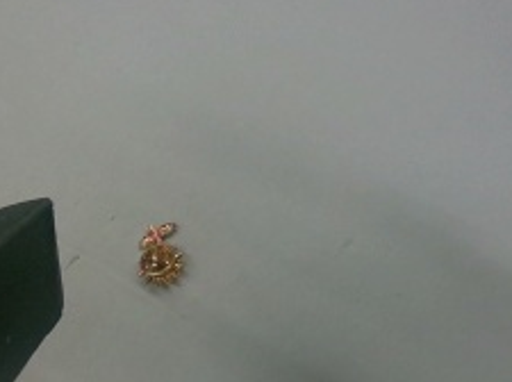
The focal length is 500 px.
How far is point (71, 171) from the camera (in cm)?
17.9
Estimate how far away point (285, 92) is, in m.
0.19
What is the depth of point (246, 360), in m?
0.14
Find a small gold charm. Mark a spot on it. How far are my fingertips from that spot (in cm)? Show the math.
Where the fingertips would meet: pixel (290, 212), depth ≈ 11.2 cm
Small gold charm: pixel (160, 262), depth ≈ 15.9 cm
Forward = object depth - fingertip depth = 15.9 - 11.2 = 4.7 cm
Right of the fingertips ≈ -3.8 cm
Down from the fingertips ≈ 1.9 cm
Total distance = √(forward² + right² + down²) = √(4.7² + (-3.8)² + 1.9²) = 6.3 cm
